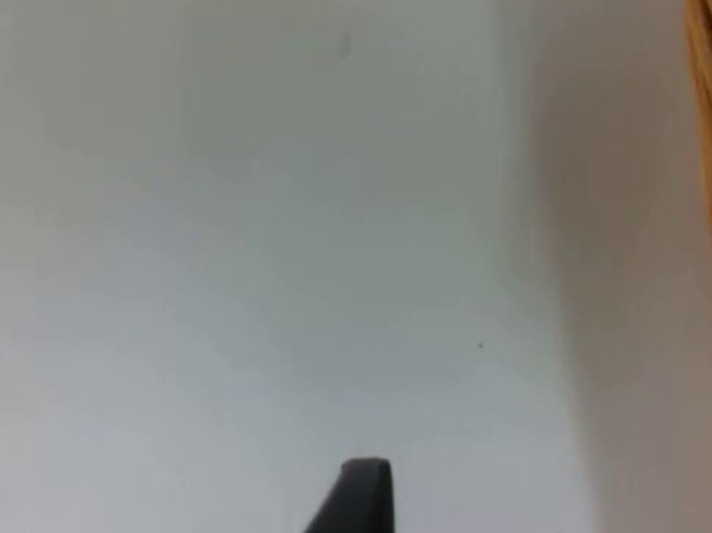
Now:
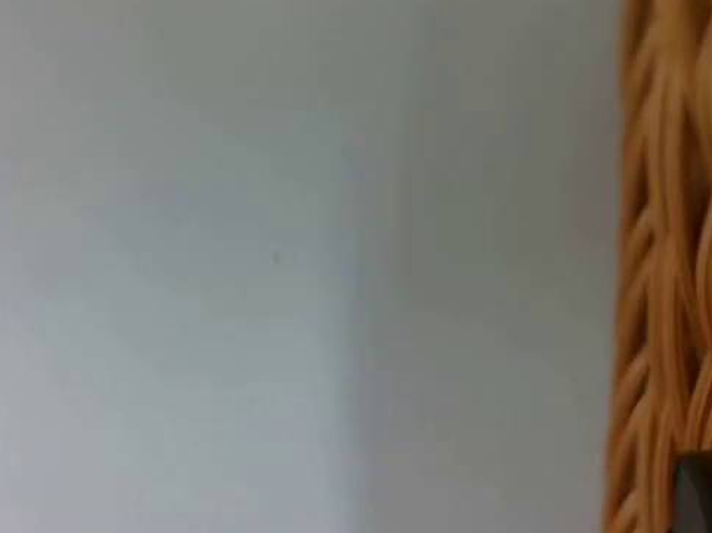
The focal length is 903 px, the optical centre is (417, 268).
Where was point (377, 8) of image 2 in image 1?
[562, 107]
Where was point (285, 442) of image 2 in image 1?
[482, 513]
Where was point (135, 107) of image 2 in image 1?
[346, 209]
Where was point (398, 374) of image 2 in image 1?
[588, 448]
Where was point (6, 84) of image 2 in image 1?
[239, 195]
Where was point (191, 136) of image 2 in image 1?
[395, 232]
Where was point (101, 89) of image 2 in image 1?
[318, 195]
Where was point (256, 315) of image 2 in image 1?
[453, 393]
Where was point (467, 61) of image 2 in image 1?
[648, 150]
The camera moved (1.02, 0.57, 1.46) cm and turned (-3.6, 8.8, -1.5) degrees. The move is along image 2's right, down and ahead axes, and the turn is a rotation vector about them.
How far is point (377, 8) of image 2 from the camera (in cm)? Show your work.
In image 1: (562, 107)
Lens distortion: small
Without the rotation = (562, 107) rotated by (3.6, -8.8, 1.5) degrees = (428, 52)
Shift in x = 428 - 377 = 51 px
Pixels from centre = 428 - 417 = 11 px
Depth = (focal length * move right - pixels from centre * move ahead) / shift = (903 * 1.02 - 11 * 1.46) / 51 = (921.06 - 16.06) / 51 = 905 / 51 = 17.7 cm
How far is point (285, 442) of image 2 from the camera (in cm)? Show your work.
In image 1: (482, 513)
Lens distortion: small
Without the rotation = (482, 513) rotated by (3.6, -8.8, 1.5) degrees = (337, 453)
Shift in x = 337 - 285 = 52 px
Pixels from centre = 337 - 417 = -80 px
Depth = (focal length * move right - pixels from centre * move ahead) / shift = (903 * 1.02 - (-80) * 1.46) / 52 = (921.06 - (-116.8)) / 52 = 1037.86 / 52 = 20.0 cm
